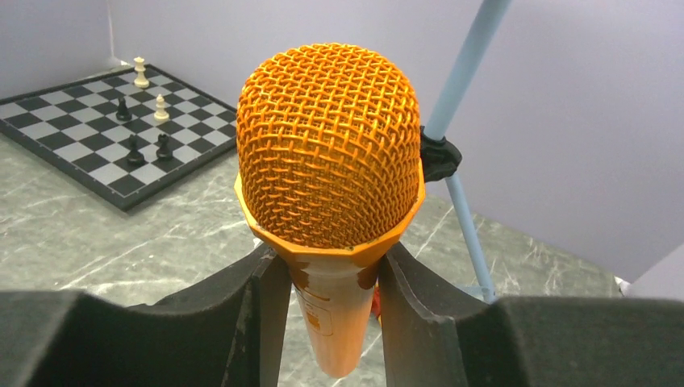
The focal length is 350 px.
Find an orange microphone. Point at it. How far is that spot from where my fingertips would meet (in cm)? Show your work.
Where the fingertips would meet: pixel (334, 236), depth ≈ 14.9 cm
Orange microphone: pixel (331, 185), depth ≈ 7.7 cm
Forward = object depth − fingertip depth = 7.7 − 14.9 = -7.2 cm
Right of the fingertips ≈ 0.2 cm
Down from the fingertips ≈ -2.0 cm
Total distance = √(forward² + right² + down²) = √((-7.2)² + 0.2² + (-2.0)²) = 7.5 cm
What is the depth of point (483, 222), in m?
0.678
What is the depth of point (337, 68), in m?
0.081
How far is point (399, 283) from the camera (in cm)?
8.7
